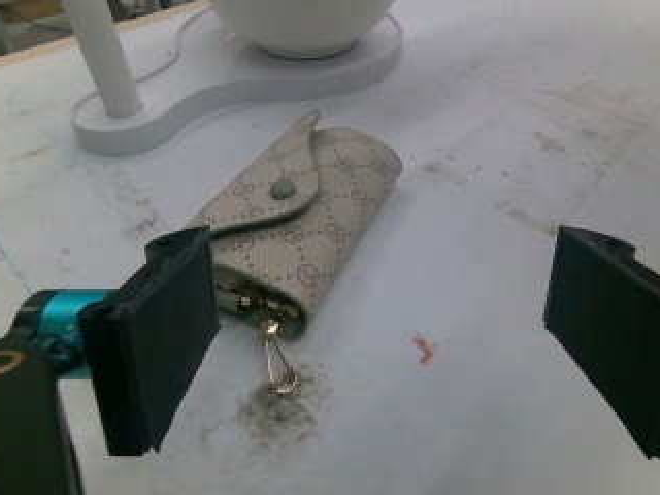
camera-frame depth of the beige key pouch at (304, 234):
6.7 inches
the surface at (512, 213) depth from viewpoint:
8.4 inches
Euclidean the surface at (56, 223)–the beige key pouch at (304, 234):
5.0 inches
